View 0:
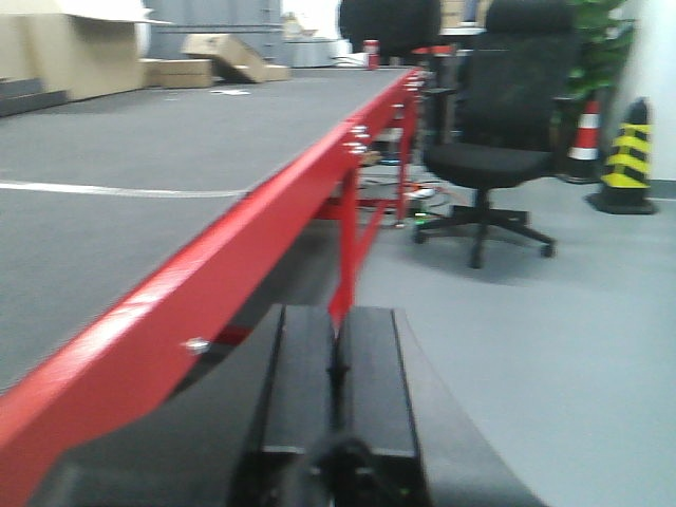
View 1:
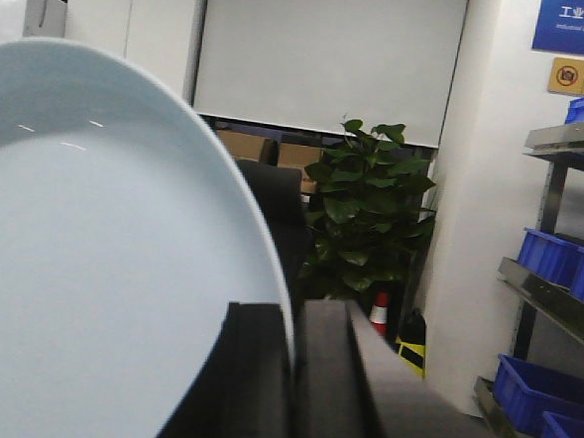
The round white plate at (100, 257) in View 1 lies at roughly 0.15 m from the camera.
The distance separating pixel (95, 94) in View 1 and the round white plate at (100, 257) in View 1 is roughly 0.05 m.
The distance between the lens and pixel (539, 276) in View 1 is 1.75 m.
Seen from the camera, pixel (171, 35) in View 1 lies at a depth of 3.09 m.
